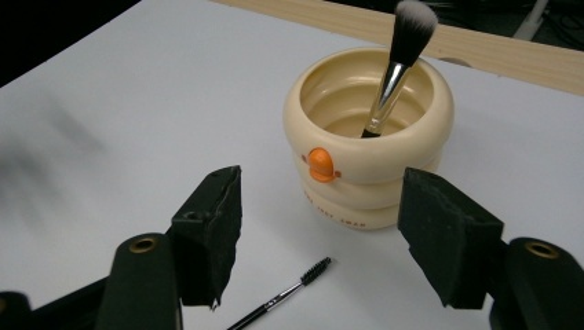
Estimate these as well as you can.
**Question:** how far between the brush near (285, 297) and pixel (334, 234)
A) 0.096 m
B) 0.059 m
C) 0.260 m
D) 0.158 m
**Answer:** B)

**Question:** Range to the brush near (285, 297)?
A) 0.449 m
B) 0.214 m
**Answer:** B)

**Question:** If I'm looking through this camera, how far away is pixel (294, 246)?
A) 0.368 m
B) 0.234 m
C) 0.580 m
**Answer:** B)

